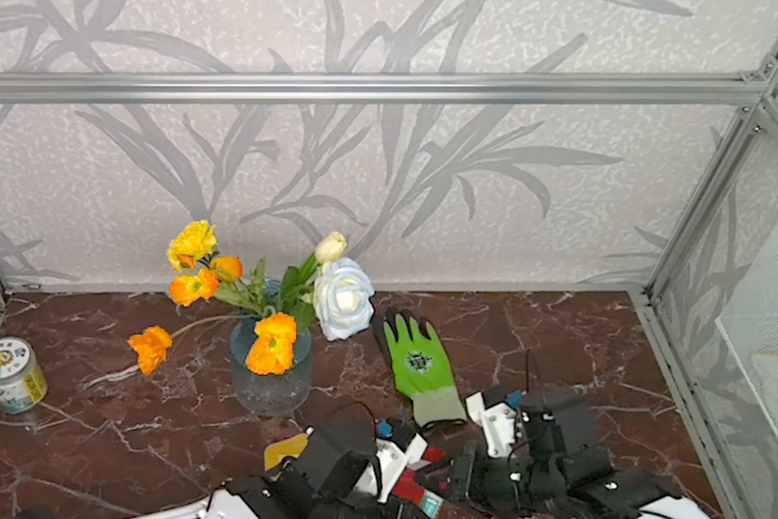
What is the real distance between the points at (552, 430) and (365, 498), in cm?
20.4
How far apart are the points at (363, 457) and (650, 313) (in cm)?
81.8
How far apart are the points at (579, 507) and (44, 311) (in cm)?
93.4
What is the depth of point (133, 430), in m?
1.05
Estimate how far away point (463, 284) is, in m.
1.28
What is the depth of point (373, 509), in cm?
73.4
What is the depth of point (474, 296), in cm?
122.8
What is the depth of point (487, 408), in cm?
79.3
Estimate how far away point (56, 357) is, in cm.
114.0
